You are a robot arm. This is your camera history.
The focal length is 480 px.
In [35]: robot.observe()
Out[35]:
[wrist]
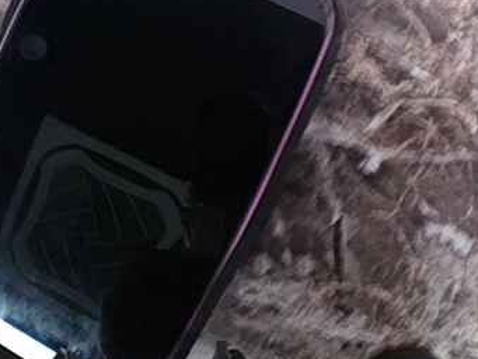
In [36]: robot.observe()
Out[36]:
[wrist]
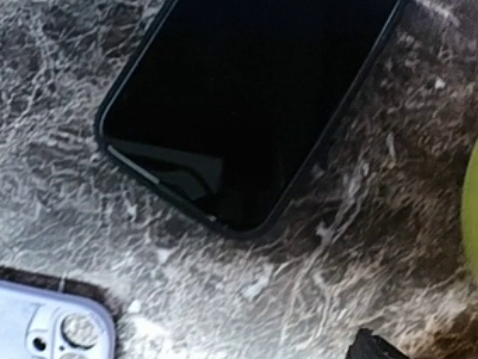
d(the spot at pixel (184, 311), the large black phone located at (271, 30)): 11.0 centimetres
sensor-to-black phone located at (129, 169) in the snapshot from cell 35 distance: 10.6 centimetres
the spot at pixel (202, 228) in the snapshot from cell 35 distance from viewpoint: 10.7 centimetres
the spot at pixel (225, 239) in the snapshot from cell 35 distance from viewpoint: 10.7 centimetres
